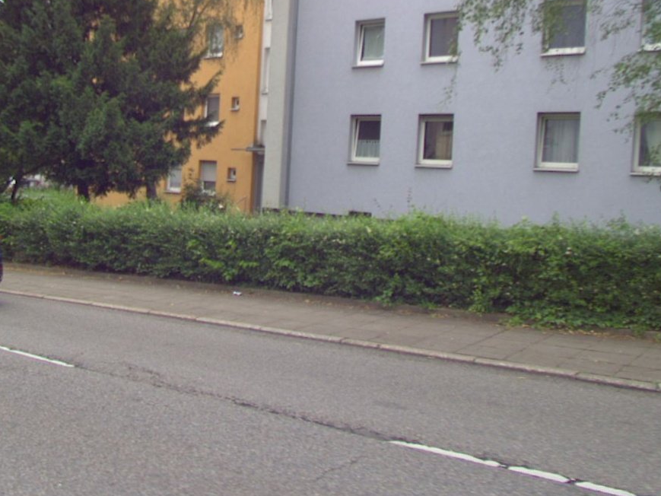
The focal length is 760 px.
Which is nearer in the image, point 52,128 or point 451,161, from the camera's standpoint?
point 52,128

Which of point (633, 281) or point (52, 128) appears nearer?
point (633, 281)

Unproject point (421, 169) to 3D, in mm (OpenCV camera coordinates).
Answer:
(2393, -2068, 21075)

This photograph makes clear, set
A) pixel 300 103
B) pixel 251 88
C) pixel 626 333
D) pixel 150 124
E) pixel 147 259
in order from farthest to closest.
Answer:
pixel 251 88 > pixel 300 103 > pixel 150 124 > pixel 147 259 > pixel 626 333

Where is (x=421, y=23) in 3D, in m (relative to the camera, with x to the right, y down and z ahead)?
(2.42, -5.90, 20.87)

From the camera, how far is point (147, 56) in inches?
691

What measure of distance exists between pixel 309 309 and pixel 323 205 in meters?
11.3

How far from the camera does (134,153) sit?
16.4 meters

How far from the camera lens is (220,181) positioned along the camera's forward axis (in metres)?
29.8

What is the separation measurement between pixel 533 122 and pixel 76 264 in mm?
11549

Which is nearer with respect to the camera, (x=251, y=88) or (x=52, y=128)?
(x=52, y=128)

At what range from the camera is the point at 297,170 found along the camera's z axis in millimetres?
23164

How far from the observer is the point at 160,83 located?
1779 cm

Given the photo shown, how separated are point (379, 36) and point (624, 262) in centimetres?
1402

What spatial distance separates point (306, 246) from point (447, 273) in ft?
7.13

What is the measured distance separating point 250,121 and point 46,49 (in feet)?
43.0

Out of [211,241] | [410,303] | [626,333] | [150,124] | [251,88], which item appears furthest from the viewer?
[251,88]

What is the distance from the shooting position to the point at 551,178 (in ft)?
63.7

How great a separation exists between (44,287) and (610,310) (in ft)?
31.2

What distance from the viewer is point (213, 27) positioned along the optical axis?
1918 centimetres

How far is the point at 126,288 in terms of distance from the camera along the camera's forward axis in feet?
45.0

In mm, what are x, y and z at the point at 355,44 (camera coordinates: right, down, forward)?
(719, -5734, 22111)

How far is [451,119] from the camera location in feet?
68.3
